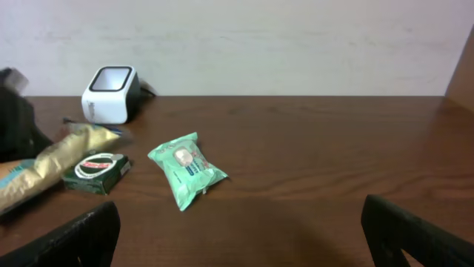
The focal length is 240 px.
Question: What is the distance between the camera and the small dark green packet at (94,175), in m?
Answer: About 0.318 m

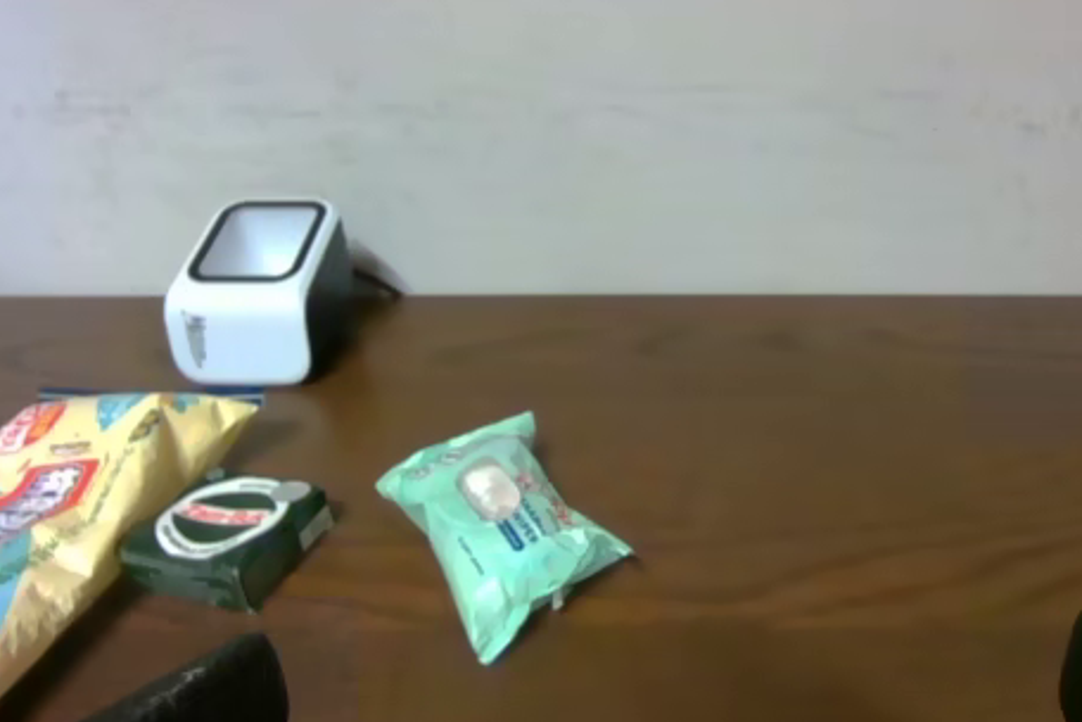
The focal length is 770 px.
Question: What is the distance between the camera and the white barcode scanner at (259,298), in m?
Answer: About 0.460 m

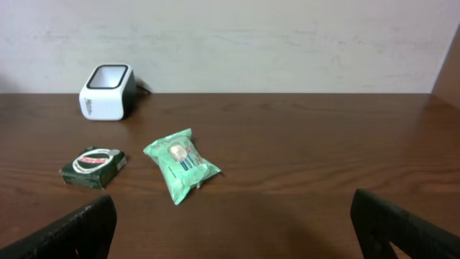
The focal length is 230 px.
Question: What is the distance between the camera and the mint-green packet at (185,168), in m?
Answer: About 0.314 m

